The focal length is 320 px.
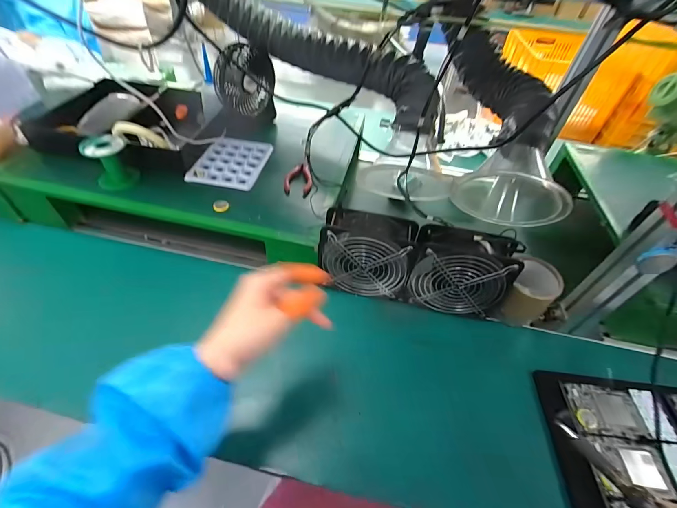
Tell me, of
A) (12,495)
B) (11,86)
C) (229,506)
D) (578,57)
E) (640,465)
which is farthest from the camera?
(229,506)

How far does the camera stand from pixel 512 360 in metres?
0.536

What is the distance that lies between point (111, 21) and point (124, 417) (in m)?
1.194

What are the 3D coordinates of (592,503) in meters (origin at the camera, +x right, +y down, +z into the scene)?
(0.308, 0.303, 0.396)

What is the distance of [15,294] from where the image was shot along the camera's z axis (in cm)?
64.6

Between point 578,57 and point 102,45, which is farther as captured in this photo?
point 102,45

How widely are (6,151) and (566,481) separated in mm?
1068

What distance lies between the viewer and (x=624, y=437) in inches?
17.29

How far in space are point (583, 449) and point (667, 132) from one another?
90.0 cm

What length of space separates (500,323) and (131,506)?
1.763ft

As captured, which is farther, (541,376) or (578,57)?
(578,57)

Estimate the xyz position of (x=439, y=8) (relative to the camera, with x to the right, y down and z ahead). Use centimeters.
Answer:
(9.2, -22.3, 29.5)

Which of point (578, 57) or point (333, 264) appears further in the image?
point (578, 57)

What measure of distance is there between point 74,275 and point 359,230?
25.91 inches

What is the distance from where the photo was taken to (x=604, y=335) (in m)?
0.532

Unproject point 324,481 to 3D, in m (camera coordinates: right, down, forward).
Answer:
(-0.018, 0.282, 0.401)

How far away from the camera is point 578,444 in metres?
0.289

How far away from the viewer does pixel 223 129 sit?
27.98 inches

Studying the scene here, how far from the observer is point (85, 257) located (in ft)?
2.381

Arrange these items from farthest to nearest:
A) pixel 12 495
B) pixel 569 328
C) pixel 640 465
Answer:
pixel 569 328
pixel 640 465
pixel 12 495

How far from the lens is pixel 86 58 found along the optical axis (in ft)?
2.863

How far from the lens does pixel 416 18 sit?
0.309m

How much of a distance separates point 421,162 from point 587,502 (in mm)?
517
